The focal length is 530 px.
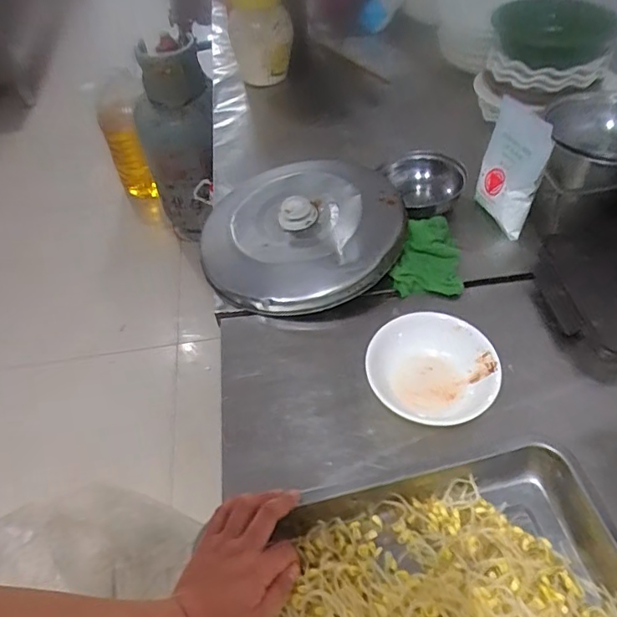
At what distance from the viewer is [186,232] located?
2247mm

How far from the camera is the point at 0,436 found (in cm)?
200.1

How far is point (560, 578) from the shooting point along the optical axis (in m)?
0.504

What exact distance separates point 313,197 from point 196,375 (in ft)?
3.842

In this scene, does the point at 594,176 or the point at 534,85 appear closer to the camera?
the point at 594,176

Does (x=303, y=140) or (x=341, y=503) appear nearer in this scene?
(x=341, y=503)

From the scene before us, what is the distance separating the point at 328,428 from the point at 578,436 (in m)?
0.310

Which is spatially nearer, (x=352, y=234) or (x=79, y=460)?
(x=352, y=234)

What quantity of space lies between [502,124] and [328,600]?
714mm

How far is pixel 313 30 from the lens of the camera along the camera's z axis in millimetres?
1782

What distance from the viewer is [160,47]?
2.487 meters

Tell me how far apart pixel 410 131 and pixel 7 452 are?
1803mm

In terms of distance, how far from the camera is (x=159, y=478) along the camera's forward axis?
184.1 centimetres

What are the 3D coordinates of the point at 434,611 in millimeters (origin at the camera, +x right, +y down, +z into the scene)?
(110, 266, 468)

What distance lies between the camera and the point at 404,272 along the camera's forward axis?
780mm

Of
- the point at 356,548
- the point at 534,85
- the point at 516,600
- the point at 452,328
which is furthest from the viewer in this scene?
the point at 534,85

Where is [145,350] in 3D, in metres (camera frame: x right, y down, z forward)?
(-0.578, 0.149, 1.885)

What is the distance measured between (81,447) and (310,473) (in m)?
1.588

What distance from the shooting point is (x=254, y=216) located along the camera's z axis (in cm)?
86.1

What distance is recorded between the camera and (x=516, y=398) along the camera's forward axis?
0.636 metres

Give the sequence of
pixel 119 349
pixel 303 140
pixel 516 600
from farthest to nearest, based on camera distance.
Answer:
pixel 119 349
pixel 303 140
pixel 516 600

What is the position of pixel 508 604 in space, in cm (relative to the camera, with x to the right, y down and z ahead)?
(17.3, 25.6, 46.1)

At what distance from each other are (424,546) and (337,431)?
158 mm
